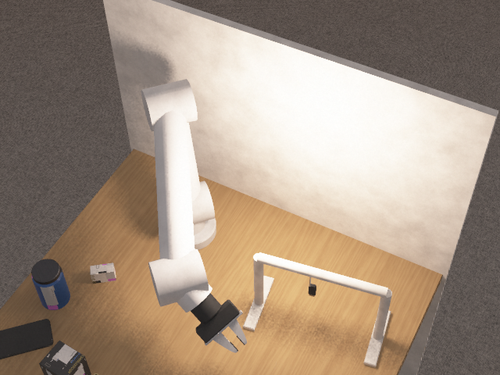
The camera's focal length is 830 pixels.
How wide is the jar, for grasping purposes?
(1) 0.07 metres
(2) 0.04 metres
(1)
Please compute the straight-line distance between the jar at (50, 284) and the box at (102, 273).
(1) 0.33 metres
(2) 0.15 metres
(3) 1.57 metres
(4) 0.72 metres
(2)
